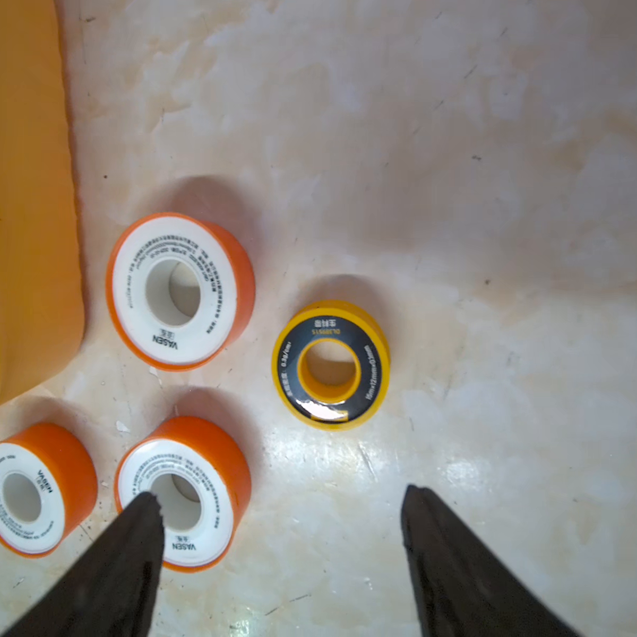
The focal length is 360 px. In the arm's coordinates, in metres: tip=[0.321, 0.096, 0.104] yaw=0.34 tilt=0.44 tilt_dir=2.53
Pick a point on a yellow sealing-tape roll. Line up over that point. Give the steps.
Yellow sealing-tape roll: at (333, 405)
Going straight down, the gripper lands at: (328, 406)
Offset right in the image ~ 0.002 m
Offset up in the image ~ -0.001 m
Image right, in the arm's axes = (cos(yaw), sin(yaw)) = (cos(0.34), sin(0.34)) = (0.943, 0.333)
Image up, in the arm's axes = (-sin(yaw), cos(yaw)) = (-0.333, 0.943)
Move = offset right * image right + offset up * image up = 0.002 * (0.943, 0.333) + (-0.001) * (-0.333, 0.943) = (0.002, 0.000) m
New position = tip + move = (0.321, 0.096) + (0.002, 0.000) = (0.323, 0.096) m
Distance to move = sqrt(0.002**2 + 0.000**2) = 0.002 m
Lined up already (within 0.02 m)? 0.002 < 0.02, so yes
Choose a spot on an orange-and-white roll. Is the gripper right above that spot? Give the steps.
Orange-and-white roll: at (187, 463)
Going straight down, the gripper lands at: (328, 406)
Offset right in the image ~ -0.073 m
Offset up in the image ~ -0.036 m
Image right, in the arm's axes = (cos(yaw), sin(yaw)) = (cos(0.34), sin(0.34)) = (0.943, 0.333)
Image up, in the arm's axes = (-sin(yaw), cos(yaw)) = (-0.333, 0.943)
Move = offset right * image right + offset up * image up = -0.073 * (0.943, 0.333) + (-0.036) * (-0.333, 0.943) = (-0.057, -0.058) m
New position = tip + move = (0.321, 0.096) + (-0.057, -0.058) = (0.264, 0.038) m
Distance to move = sqrt((-0.057)**2 + (-0.058)**2) = 0.081 m
Lined up (within 0.02 m)? 0.081 >= 0.02, so no
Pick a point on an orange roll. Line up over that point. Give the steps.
Orange roll: at (35, 476)
Going straight down, the gripper lands at: (328, 406)
Offset right in the image ~ -0.174 m
Offset up in the image ~ -0.058 m
Image right, in the arm's axes = (cos(yaw), sin(yaw)) = (cos(0.34), sin(0.34)) = (0.943, 0.333)
Image up, in the arm's axes = (-sin(yaw), cos(yaw)) = (-0.333, 0.943)
Move = offset right * image right + offset up * image up = -0.174 * (0.943, 0.333) + (-0.058) * (-0.333, 0.943) = (-0.145, -0.113) m
New position = tip + move = (0.321, 0.096) + (-0.145, -0.113) = (0.176, -0.017) m
Distance to move = sqrt((-0.145)**2 + (-0.113)**2) = 0.184 m
Lined up already (within 0.02 m)? 0.184 >= 0.02, so no
